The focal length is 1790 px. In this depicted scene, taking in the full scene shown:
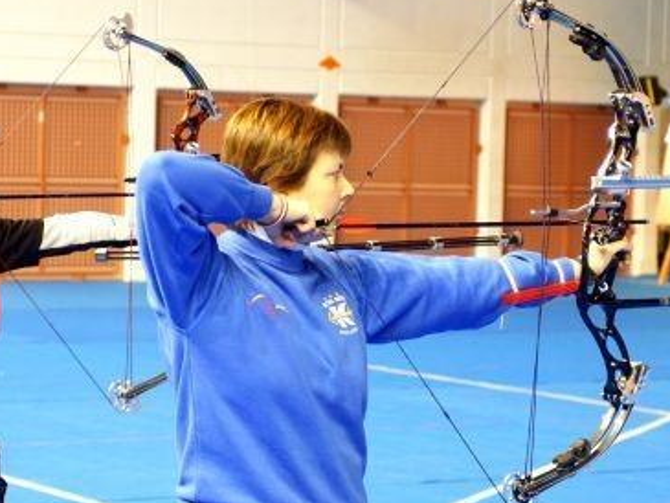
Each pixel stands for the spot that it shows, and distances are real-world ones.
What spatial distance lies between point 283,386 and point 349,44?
1710 centimetres

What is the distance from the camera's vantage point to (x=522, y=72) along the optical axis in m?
21.0

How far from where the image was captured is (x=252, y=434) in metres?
3.11

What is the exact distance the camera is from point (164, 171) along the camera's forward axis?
9.82ft

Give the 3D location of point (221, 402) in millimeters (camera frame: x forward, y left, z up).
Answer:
(3120, 199, -265)

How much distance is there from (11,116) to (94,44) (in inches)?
45.5

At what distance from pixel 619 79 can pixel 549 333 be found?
35.9ft

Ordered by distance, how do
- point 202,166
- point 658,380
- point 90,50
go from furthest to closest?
point 90,50 > point 658,380 > point 202,166

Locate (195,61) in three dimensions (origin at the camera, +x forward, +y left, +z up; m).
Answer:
(18.97, 1.49, 2.02)

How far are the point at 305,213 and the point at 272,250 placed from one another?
0.11 metres

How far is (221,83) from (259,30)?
74 centimetres

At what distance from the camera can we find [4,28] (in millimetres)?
18219

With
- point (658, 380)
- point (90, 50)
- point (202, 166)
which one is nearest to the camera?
point (202, 166)

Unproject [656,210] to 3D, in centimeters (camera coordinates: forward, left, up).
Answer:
(2157, -384, 50)

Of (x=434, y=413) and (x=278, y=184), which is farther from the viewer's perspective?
(x=434, y=413)

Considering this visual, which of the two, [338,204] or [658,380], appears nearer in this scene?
[338,204]

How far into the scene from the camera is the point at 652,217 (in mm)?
21509

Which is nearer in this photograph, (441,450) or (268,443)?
(268,443)

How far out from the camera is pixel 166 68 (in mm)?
18956

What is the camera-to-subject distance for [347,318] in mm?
3220

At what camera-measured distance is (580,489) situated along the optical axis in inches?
320

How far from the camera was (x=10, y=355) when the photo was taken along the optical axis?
12.6 metres

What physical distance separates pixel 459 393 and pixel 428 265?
308 inches
